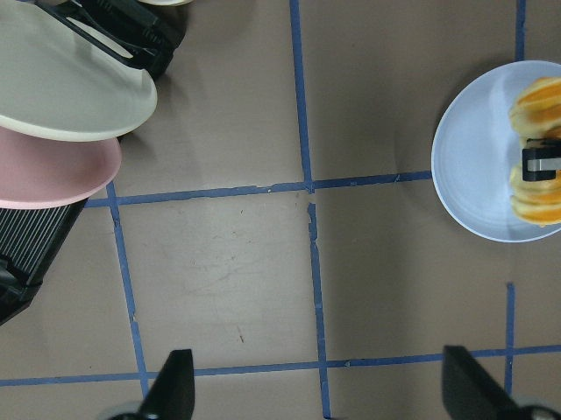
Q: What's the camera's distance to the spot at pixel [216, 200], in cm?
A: 49.8 cm or so.
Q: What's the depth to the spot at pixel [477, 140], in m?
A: The spot at pixel [477, 140] sits about 0.471 m away.
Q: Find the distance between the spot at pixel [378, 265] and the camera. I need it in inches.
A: Somewhere near 20.1 in.
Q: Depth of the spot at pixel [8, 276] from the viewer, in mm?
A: The depth is 502 mm.
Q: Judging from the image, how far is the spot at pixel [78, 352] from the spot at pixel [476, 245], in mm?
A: Roughly 537 mm.
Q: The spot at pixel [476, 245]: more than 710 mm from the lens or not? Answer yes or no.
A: no
